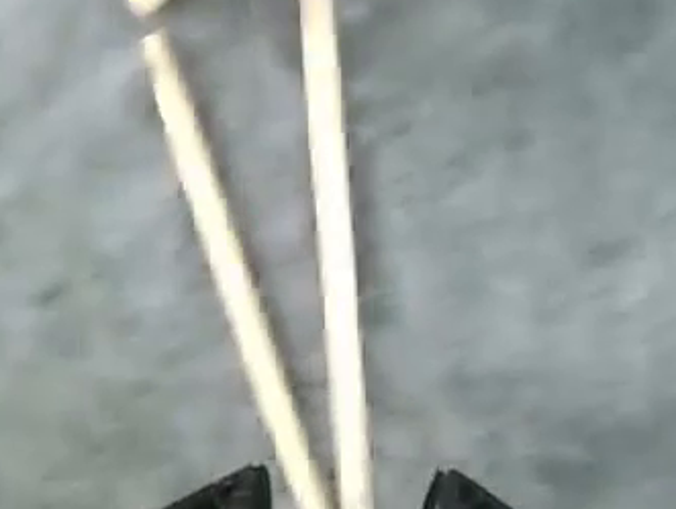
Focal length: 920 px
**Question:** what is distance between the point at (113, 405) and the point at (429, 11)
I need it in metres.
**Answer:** About 0.092 metres

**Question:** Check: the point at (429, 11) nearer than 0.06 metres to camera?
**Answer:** No

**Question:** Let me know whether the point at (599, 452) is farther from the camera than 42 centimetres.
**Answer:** No

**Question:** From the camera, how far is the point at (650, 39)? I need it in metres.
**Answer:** About 0.143 metres

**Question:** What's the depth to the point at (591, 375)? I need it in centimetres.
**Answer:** About 16.7 centimetres

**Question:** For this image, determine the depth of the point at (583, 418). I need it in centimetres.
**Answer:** About 17.1 centimetres

